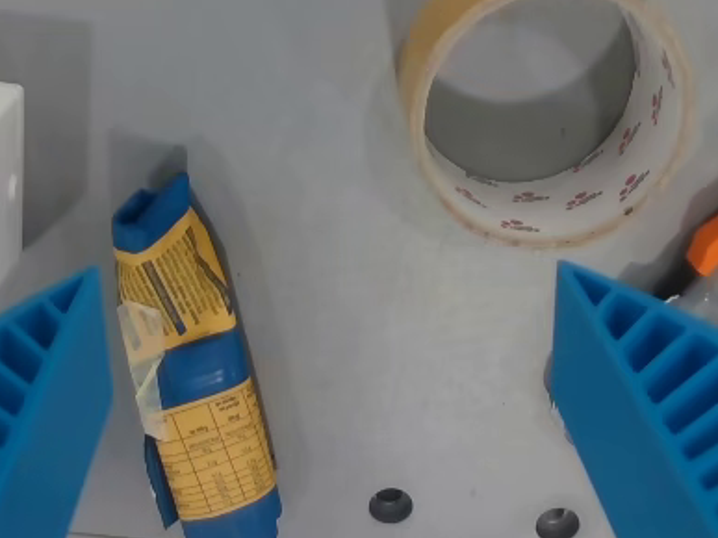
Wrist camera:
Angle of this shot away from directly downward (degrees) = 25 degrees
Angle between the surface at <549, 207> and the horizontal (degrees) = 90 degrees
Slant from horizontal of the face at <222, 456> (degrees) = 11 degrees
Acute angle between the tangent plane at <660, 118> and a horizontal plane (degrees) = 88 degrees
